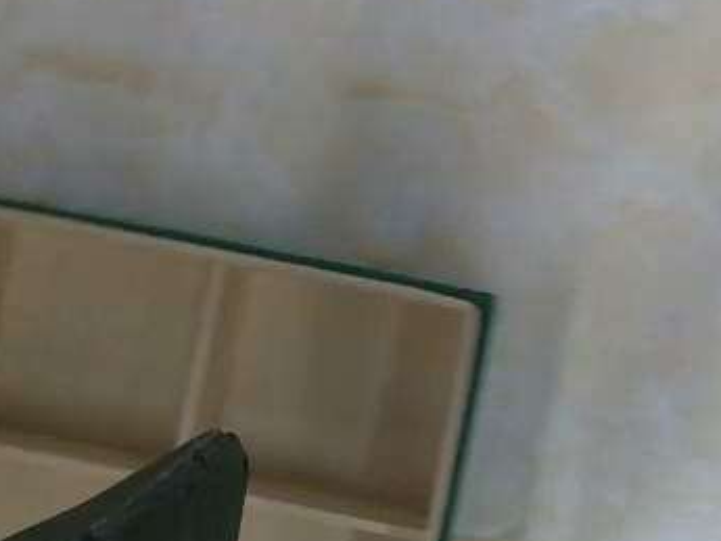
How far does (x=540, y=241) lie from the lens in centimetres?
30.4

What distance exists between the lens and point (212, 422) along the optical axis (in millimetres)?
310

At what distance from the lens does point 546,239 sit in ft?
0.997

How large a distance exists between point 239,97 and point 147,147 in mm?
37

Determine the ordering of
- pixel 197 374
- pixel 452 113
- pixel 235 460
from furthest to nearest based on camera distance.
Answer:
pixel 452 113
pixel 197 374
pixel 235 460

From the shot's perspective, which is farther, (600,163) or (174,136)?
(174,136)

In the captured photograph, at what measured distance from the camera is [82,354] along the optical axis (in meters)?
0.324

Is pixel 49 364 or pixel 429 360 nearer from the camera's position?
pixel 429 360

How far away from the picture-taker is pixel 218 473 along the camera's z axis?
0.446 feet

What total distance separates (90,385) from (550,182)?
0.564 feet

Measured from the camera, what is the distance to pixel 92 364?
12.71 inches

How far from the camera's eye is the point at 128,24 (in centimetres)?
33.6

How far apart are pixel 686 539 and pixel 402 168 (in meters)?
0.160

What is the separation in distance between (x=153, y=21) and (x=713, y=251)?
210 millimetres

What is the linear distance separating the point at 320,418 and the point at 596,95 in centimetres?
14.5

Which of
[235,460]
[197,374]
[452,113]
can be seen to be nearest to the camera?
[235,460]

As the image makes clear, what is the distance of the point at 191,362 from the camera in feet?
1.040

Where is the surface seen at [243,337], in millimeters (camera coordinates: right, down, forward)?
(-39, 23, 315)

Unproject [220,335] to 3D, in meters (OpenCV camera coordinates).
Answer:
(-0.045, 0.022, 0.306)

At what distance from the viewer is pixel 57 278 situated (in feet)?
1.074

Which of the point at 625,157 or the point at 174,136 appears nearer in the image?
the point at 625,157

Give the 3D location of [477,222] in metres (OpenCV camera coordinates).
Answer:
(0.041, -0.016, 0.309)
